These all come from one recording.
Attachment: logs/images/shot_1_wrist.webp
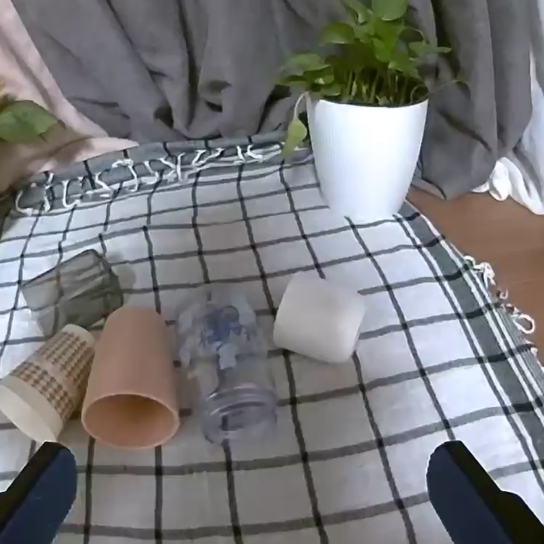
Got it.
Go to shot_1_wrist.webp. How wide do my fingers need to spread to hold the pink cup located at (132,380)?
In reality, the pink cup located at (132,380) is 6.7 centimeters wide.
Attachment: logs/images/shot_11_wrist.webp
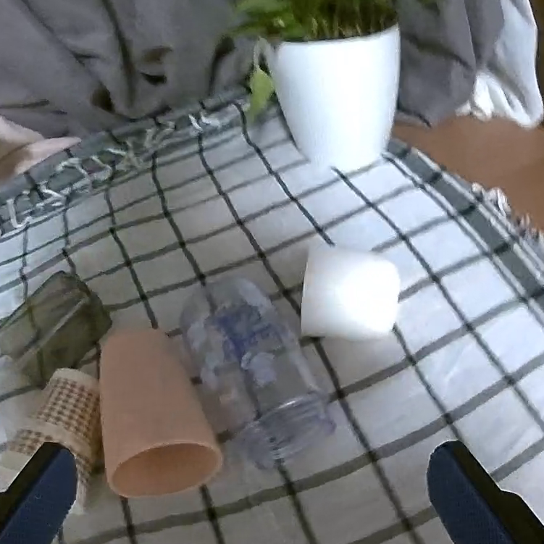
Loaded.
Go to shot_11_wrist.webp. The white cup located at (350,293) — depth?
Relative to the camera, the white cup located at (350,293) sits at a depth of 29.3 centimeters.
